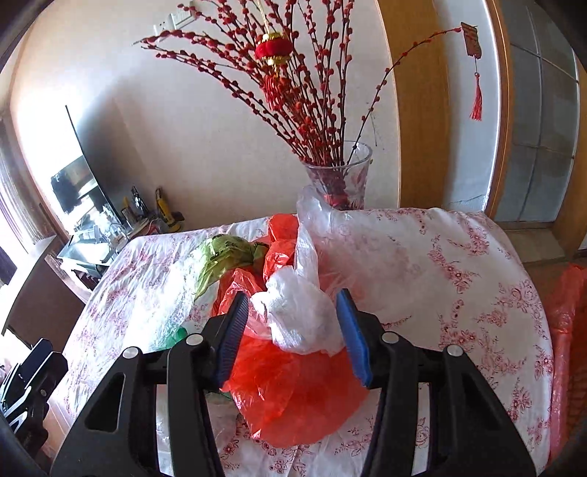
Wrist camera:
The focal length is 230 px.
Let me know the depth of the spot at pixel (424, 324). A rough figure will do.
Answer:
about 17 cm
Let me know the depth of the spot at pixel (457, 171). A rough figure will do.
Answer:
about 56 cm
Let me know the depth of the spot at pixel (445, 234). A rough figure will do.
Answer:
about 22 cm
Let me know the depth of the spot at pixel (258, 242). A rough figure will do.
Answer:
about 23 cm
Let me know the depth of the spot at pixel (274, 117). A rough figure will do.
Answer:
about 34 cm
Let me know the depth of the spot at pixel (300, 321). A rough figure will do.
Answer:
about 11 cm
